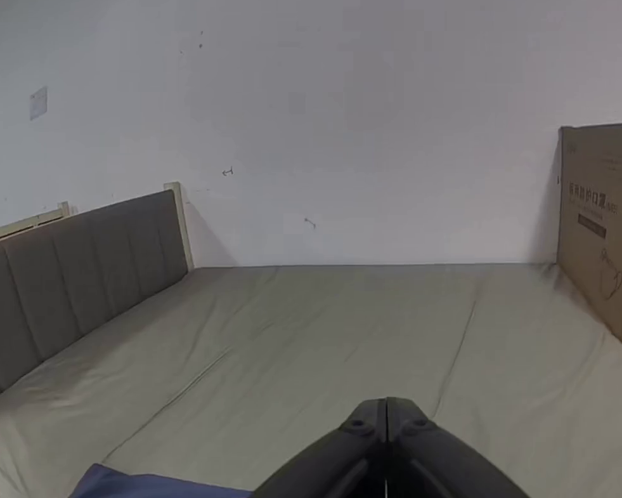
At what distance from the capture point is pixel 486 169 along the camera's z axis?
1.110 m

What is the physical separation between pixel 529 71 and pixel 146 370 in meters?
1.431

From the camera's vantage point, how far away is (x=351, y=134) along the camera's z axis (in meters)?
1.229

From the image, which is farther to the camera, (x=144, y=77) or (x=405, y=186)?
(x=144, y=77)

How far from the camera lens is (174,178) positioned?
1.513 m

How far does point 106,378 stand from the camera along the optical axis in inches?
29.60

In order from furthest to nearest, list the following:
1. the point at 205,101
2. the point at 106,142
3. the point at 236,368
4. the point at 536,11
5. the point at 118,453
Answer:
the point at 106,142, the point at 205,101, the point at 536,11, the point at 236,368, the point at 118,453

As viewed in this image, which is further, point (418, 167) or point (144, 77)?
point (144, 77)

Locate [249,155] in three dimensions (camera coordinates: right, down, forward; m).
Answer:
(-0.247, -0.362, 1.374)

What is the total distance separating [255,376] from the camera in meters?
0.713

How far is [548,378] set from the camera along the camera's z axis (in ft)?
1.765

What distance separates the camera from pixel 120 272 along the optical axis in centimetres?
117.2

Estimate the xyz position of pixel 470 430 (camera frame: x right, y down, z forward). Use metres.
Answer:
(0.236, 0.284, 0.470)

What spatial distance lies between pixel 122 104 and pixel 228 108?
62.0 centimetres

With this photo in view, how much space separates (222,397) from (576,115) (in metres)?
1.337

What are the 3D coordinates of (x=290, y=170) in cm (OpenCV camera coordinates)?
(-8.1, -29.3, 133.8)

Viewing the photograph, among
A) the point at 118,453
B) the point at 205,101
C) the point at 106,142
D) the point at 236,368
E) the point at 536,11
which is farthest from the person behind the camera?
the point at 106,142

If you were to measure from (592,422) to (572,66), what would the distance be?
1131 millimetres

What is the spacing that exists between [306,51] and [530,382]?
1242 millimetres

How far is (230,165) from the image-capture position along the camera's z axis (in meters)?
1.411

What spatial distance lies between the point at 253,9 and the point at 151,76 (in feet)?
1.799

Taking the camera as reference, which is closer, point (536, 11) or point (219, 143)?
point (536, 11)

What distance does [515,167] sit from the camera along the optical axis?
3.524 feet
